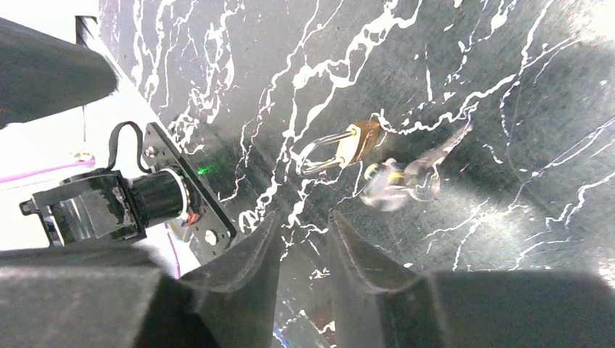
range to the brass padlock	195 mm.
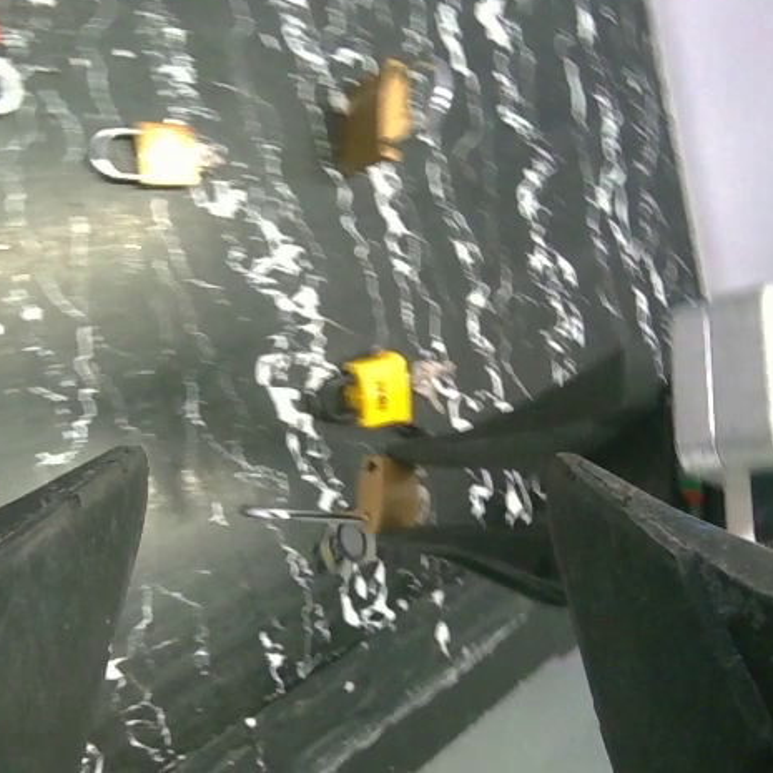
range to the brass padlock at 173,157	424 mm.
